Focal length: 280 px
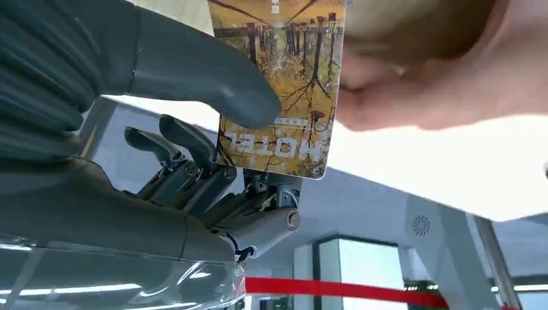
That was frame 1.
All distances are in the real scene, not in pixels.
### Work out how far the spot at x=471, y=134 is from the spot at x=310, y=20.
20.2 cm

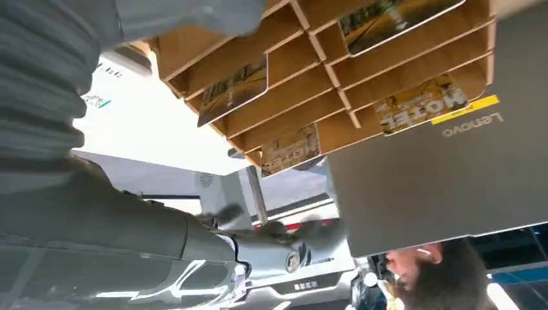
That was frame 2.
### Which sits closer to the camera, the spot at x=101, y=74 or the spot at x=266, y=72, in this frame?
the spot at x=266, y=72

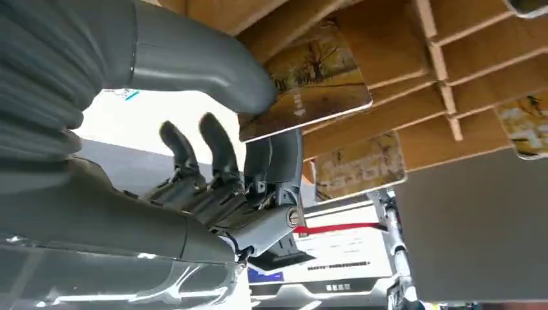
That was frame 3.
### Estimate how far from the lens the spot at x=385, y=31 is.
13.5 cm

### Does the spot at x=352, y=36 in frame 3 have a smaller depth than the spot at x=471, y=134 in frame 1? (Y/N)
Y

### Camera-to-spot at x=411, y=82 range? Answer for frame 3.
14.0 cm

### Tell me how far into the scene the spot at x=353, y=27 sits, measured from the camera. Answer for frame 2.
15.0 cm

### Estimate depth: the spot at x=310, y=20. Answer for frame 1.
11.3 cm

